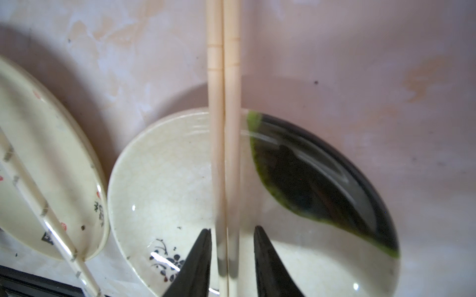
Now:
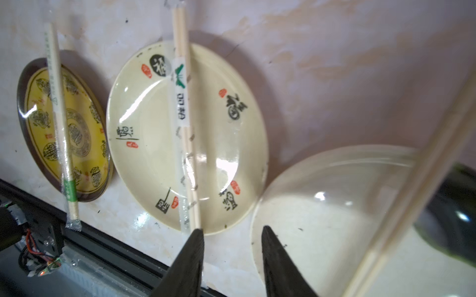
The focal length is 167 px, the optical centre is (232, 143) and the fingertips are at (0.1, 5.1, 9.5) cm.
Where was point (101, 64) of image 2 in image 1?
out of view
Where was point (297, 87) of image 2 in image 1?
[107, 64]
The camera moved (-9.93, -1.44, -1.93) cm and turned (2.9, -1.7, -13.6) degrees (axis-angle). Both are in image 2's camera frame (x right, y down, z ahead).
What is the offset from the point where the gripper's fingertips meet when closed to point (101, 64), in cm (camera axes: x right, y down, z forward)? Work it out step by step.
Same point in image 1: out of view, so can't triangulate
Depth ≈ 16.6 cm
Right of the camera ≈ -13.0 cm
Down from the camera ≈ -7.3 cm
From the fingertips = (right, down, depth) − fingertips = (-13.0, -7.3, 16.6) − (0.1, 5.1, 9.5) = (-13.1, -12.4, 7.1) cm
Would the fingertips close on that exact spot? no
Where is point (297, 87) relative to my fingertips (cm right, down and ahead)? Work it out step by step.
Same point in image 1: (107, 64)
Lens distortion: small
Without the rotation = (107, 64) rotated by (-2.9, 1.7, 13.6) degrees = (138, 50)
Shift in x = 138 − 297 = -159 px
Pixels from centre = 138 − 232 = -94 px
Depth = (focal length × move right − pixels from centre × move ahead) ÷ shift = (167 × (-9.93) − (-94) × (-1.93)) ÷ (-159) = (-1658.31 − 181.42) ÷ (-159) = -1839.73 ÷ (-159) = 11.6 cm
Right of the camera ≈ 4.6 cm
Down from the camera ≈ -3.6 cm
From the fingertips = (right, down, depth) − fingertips = (4.6, -3.6, 11.6) − (0.1, 5.1, 9.5) = (4.5, -8.7, 2.1) cm
Would the fingertips close on that exact spot? no
